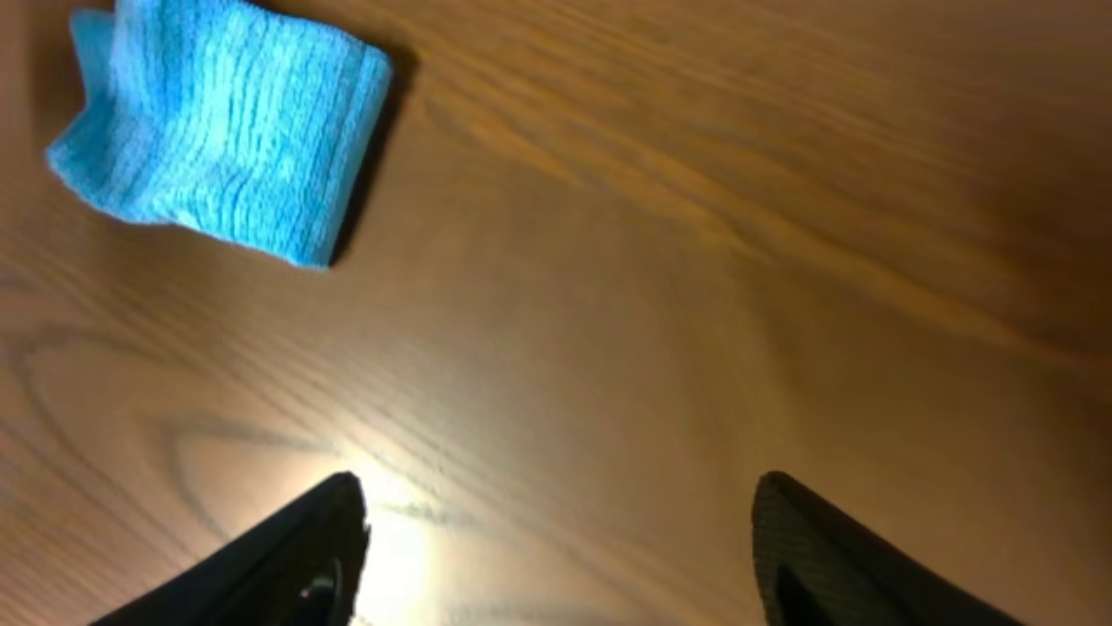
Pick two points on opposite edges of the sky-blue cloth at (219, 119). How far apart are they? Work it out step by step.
Real span ≈ 14.9 cm
Edges: (84, 85), (362, 156)
Span in the image = √((362 - 84)² + (156 - 85)²) = 287 px
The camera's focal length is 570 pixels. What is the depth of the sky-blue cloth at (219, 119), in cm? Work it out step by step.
Depth = focal length · real span / span in the image = 570 · 14.9 / 287 = 29.6 cm
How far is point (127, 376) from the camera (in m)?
0.316
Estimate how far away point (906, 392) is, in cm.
26.7
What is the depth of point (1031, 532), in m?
0.253
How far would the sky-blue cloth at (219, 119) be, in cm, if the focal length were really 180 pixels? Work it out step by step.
Depth = focal length · real span / span in the image = 180 · 14.9 / 287 = 9.3 cm
